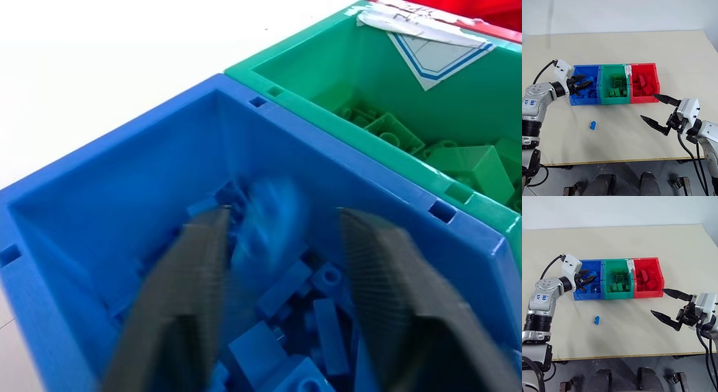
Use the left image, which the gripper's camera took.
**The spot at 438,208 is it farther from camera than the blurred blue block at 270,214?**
no

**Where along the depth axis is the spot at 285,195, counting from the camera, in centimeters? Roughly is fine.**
16cm

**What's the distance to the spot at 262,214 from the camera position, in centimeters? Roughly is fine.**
17cm

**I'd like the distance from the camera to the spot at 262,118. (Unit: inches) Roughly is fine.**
6in

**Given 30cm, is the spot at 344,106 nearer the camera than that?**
yes

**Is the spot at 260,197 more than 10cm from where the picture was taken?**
yes

